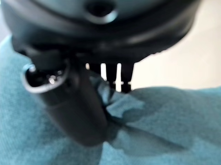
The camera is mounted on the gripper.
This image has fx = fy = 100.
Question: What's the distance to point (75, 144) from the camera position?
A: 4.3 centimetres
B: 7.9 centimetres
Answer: B

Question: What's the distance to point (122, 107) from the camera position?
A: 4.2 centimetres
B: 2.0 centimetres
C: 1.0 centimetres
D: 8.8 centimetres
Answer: D

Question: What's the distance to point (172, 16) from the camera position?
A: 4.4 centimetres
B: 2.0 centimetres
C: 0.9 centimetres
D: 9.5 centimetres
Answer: A

